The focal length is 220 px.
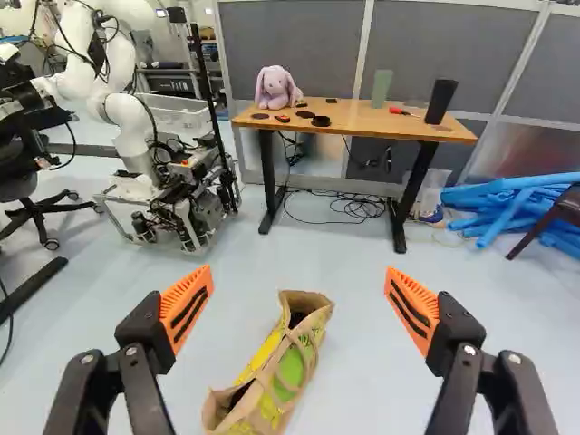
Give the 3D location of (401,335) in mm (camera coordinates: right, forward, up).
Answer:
(436, 911, -464)

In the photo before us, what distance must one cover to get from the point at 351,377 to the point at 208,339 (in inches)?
23.19

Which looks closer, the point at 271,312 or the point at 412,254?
the point at 271,312

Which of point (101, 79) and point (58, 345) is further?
point (58, 345)

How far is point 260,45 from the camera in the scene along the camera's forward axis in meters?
1.13

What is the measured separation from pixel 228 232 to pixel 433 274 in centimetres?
119.3

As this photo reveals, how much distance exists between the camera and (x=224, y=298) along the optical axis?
1.04 metres

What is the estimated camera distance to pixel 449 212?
1.47 metres

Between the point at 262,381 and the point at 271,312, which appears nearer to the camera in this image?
the point at 262,381

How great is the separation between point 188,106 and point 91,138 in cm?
255.7

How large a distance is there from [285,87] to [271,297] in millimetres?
985

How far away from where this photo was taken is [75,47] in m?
0.56

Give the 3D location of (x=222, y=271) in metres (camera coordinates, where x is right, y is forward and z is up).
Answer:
(-0.403, 1.157, -0.242)

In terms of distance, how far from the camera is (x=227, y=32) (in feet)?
3.62

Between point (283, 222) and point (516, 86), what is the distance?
57.44 inches

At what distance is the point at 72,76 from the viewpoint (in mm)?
567

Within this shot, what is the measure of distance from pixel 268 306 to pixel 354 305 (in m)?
0.40

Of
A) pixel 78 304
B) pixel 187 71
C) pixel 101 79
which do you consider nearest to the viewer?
pixel 101 79

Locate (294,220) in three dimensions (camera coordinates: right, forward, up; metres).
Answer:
(-0.020, 1.446, 0.036)

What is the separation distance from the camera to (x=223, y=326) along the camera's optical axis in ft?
3.10

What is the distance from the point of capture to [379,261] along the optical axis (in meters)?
1.19

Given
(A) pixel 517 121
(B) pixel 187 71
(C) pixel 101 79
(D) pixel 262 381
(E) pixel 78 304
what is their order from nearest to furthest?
(D) pixel 262 381
(C) pixel 101 79
(E) pixel 78 304
(A) pixel 517 121
(B) pixel 187 71

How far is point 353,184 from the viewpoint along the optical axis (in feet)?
5.15
